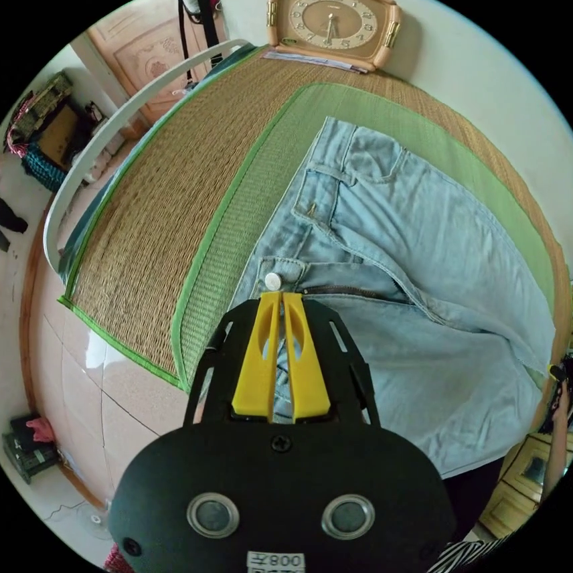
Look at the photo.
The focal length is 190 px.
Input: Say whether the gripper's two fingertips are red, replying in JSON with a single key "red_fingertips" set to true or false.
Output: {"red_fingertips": false}
Input: What's the straight distance from the light blue jeans at pixel (414, 262) over to the surface at (183, 286) in cm?
Output: 35.8
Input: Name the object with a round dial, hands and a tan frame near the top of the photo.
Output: It is an analog clock.
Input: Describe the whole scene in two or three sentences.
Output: A black gripper with yellow fingers reaches over a pair of light blue jeans lying on a woven mat with green trim. A clock stands at the far edge of the mat, and a curved white rail runs along the left side. Beyond the rail are a tiled floor, a wooden door and some household items.
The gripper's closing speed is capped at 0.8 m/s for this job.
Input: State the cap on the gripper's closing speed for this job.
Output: The closing speed is capped at 0.8 m/s.
Input: Please tell me the depth of the point at pixel (239, 229) as seen from the camera. Give it in cm.
Output: 27.4
